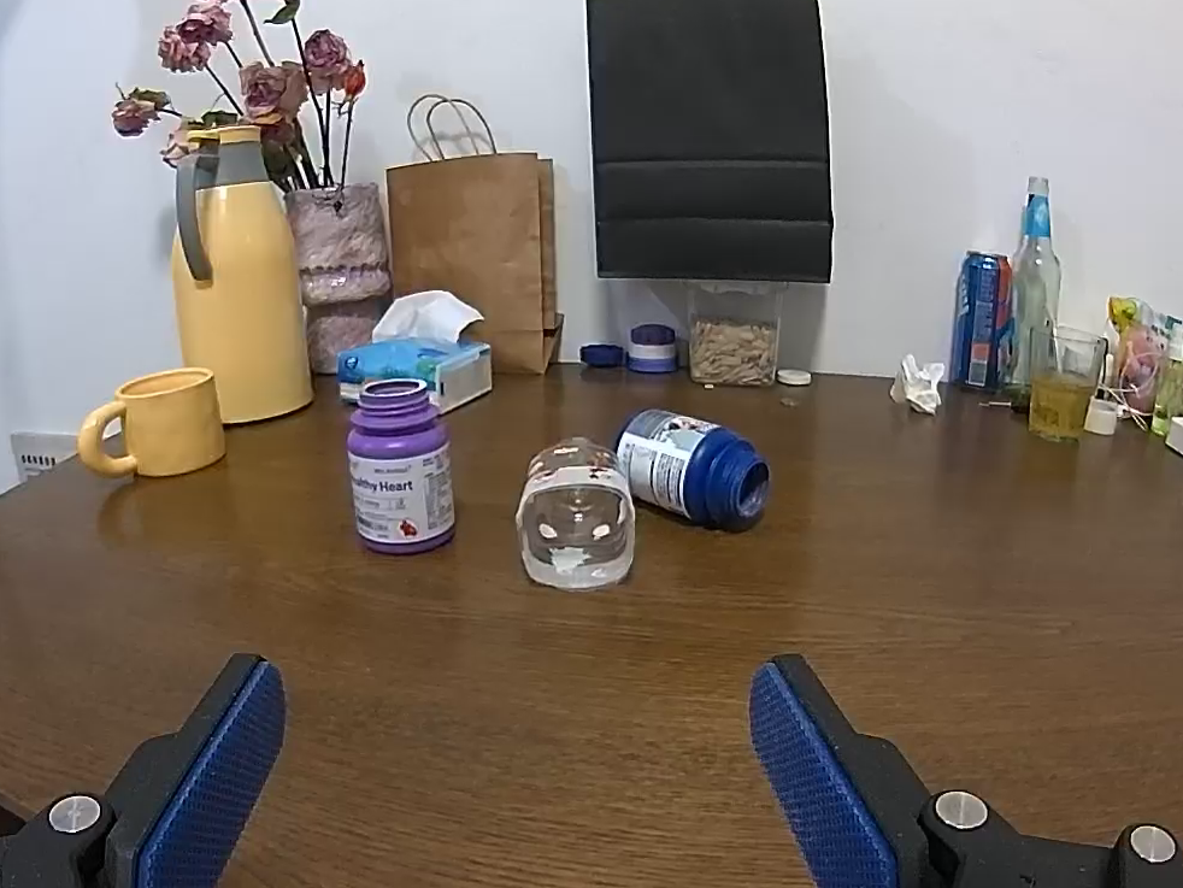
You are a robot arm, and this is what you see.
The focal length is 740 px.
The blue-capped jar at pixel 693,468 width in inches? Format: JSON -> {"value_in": 2.4}
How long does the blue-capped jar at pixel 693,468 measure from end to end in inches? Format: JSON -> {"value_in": 4.1}
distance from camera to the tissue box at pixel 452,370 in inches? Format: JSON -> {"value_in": 28.6}
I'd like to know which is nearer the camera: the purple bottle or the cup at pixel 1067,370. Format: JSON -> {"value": "purple bottle"}
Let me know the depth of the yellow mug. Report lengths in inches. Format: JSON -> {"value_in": 22.8}
